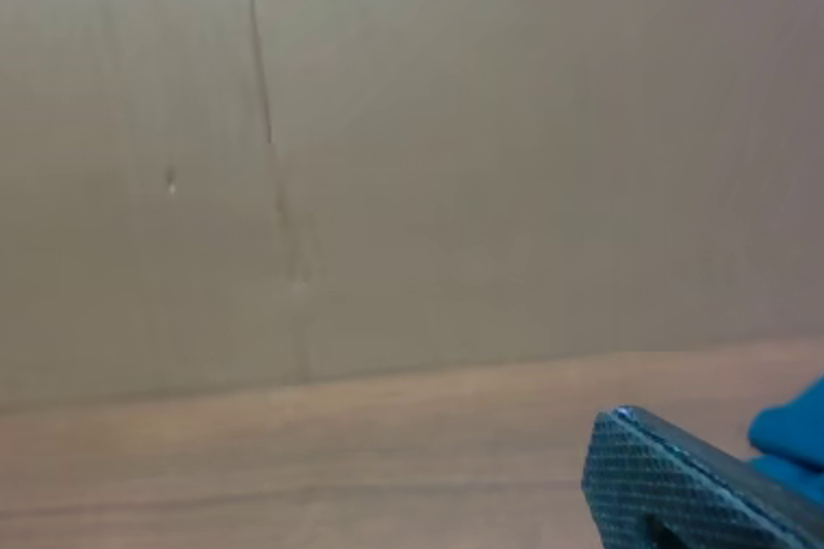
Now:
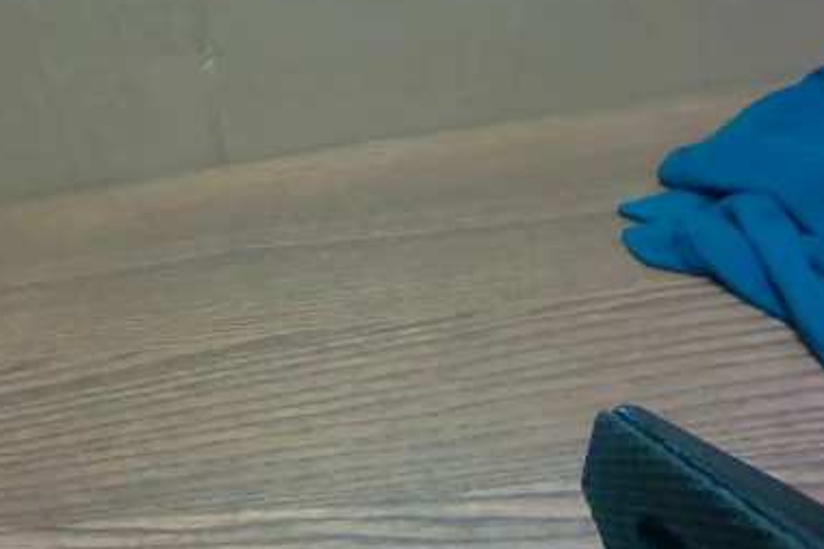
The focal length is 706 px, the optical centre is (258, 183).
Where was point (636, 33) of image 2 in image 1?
[711, 277]
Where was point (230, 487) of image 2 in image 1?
out of view
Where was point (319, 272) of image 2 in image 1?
[407, 518]
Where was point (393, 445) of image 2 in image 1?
out of view
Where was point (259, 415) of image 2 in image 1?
out of view
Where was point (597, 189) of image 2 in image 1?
hidden
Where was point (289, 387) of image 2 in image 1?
out of view
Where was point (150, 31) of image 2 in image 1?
[245, 255]
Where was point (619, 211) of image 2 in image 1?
hidden
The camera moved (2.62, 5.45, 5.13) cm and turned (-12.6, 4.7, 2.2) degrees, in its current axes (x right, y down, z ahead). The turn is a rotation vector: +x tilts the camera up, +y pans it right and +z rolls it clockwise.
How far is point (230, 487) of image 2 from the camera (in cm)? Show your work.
Same point in image 1: out of view, so can't triangulate
Depth ≈ 31.9 cm
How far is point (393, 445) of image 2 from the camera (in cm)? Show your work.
Same point in image 1: out of view, so can't triangulate
Depth ≈ 32.1 cm
